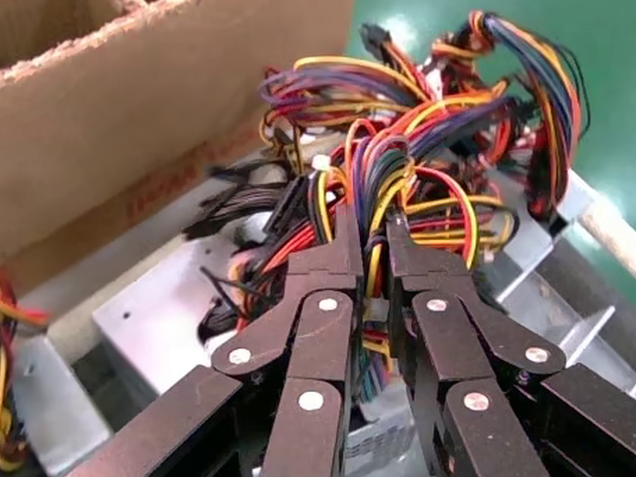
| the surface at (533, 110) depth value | 37.3 cm. |
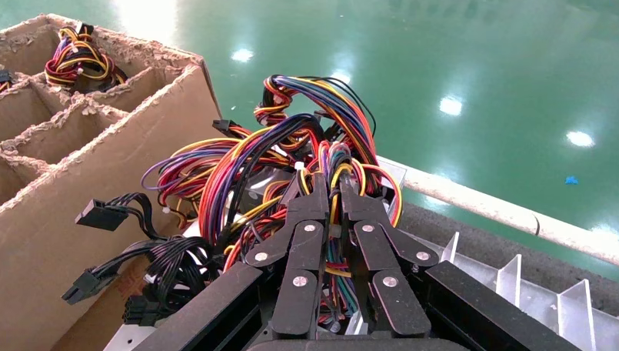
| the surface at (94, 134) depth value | 38.2 cm. |
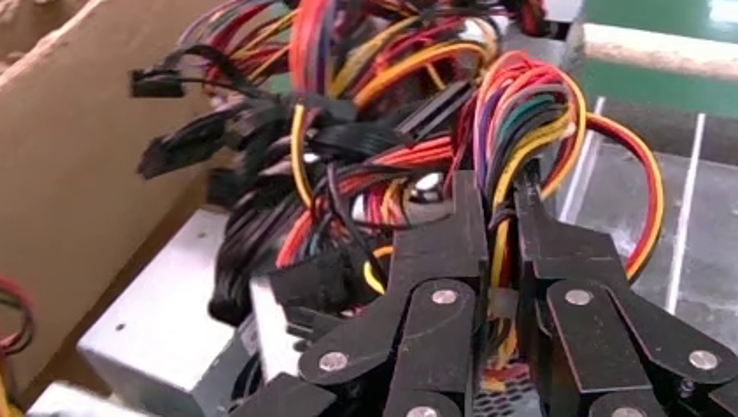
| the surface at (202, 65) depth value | 42.3 cm. |
